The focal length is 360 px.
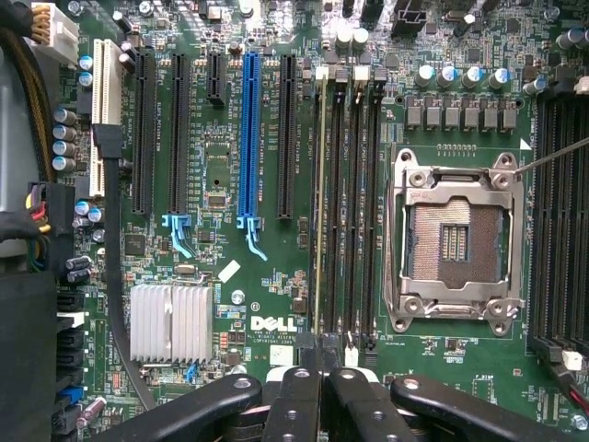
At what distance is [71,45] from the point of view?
0.666ft

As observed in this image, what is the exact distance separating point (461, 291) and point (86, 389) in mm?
224

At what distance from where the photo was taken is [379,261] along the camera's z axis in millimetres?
204

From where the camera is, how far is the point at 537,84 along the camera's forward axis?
194mm

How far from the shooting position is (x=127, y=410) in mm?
212

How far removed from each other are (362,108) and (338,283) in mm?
98

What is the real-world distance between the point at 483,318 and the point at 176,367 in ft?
0.579

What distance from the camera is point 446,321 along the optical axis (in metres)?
0.204

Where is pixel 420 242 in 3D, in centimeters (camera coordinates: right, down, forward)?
(7.0, 0.9, 20.1)

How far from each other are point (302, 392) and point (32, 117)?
0.208m

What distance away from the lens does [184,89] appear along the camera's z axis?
0.204 m

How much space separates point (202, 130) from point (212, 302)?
0.099 m

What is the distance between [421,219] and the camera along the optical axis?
201 mm

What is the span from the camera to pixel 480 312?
0.654 ft

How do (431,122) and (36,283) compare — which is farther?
(431,122)

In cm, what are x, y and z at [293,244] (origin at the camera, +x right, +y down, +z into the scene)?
(0.0, 1.1, 20.7)

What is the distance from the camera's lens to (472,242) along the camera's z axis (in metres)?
0.201

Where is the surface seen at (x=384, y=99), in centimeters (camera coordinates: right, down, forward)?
(5.1, -7.1, 20.4)

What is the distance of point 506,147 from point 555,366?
0.392ft

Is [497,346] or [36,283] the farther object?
[497,346]
